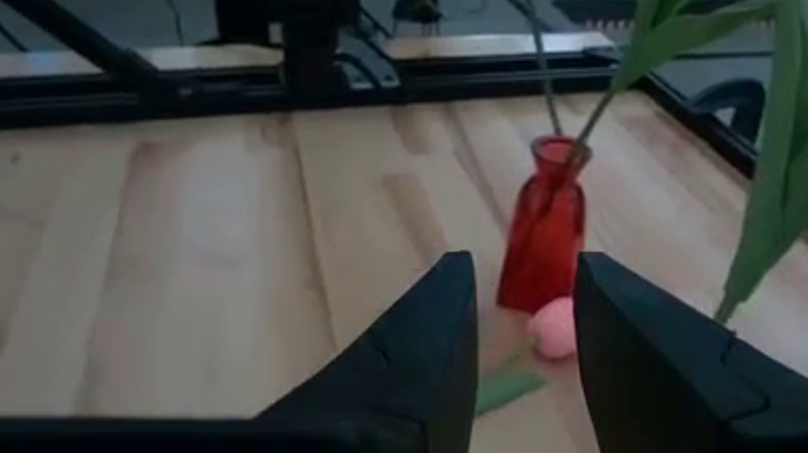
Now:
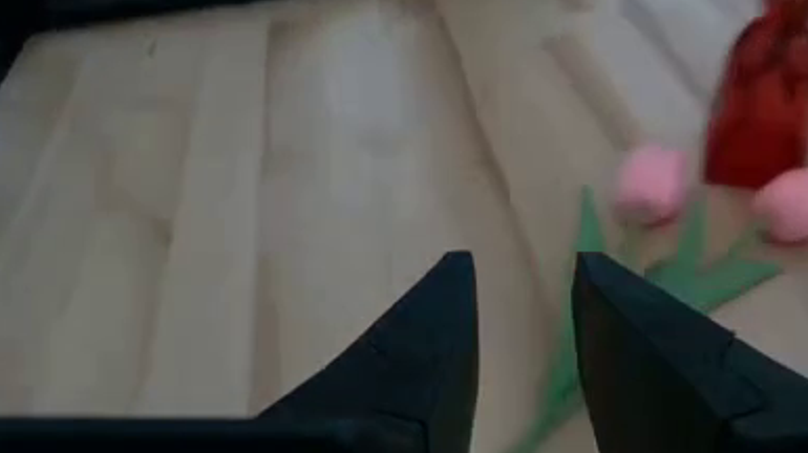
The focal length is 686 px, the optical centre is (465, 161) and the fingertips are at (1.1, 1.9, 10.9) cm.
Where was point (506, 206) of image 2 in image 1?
[327, 328]
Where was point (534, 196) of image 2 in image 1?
[352, 317]
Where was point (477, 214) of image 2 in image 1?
[300, 334]
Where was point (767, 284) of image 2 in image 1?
[532, 393]
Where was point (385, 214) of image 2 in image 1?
[215, 332]
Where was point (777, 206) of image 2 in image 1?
[544, 328]
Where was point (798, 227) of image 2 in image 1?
[561, 346]
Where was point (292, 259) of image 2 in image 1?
[121, 367]
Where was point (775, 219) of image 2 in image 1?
[543, 339]
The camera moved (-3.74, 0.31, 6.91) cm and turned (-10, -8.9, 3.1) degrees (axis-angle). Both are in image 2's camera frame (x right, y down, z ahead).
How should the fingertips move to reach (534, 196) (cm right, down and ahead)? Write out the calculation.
Match in image 1: (352, 317)
Lens distortion: small
With the camera's turn undone = (352, 317) rotated by (10, 8.9, -3.1) degrees = (466, 196)
Shift in x = 466 − 534 = -68 px
Pixels from centre = 466 − 465 = 1 px
Depth = (focal length × move right − pixels from centre × move ahead) / shift = (686 × (-3.74) − 1 × 6.91) / (-68) = (-2565.64 − 6.91) / (-68) = -2572.55 / (-68) = 37.8 cm
Right of the camera = (x − centre x) × depth / focal length = (534 − 465) × 37.8 / 686 = 3.8 cm
Down from the camera = (y − centre y) × depth / focal length = (196 − 161) × 37.8 / 686 = 1.9 cm
Offset = (right, down, depth) − fingertips = (3.8, 1.9, 37.8) − (1.1, 1.9, 10.9) = (2.7, 0.0, 26.9) cm
Would closing now pinch that exact spot? no
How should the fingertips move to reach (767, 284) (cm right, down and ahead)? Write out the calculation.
Match in image 1: (532, 393)
Lens distortion: small
With the camera's turn undone = (532, 393) rotated by (10, 8.9, -3.1) degrees = (646, 264)
Shift in x = 646 − 767 = -121 px
Pixels from centre = 646 − 465 = 181 px
Depth = (focal length × move right − pixels from centre × move ahead) / shift = (686 × (-3.74) − 181 × 6.91) / (-121) = (-2565.64 − 1250.71) / (-121) = -3816.35 / (-121) = 31.5 cm
Right of the camera = (x − centre x) × depth / focal length = (767 − 465) × 31.5 / 686 = 13.9 cm
Down from the camera = (y − centre y) × depth / focal length = (284 − 161) × 31.5 / 686 = 5.6 cm
Offset = (right, down, depth) − fingertips = (13.9, 5.6, 31.5) − (1.1, 1.9, 10.9) = (12.8, 3.7, 20.6) cm
Would closing now pinch that exact spot? no
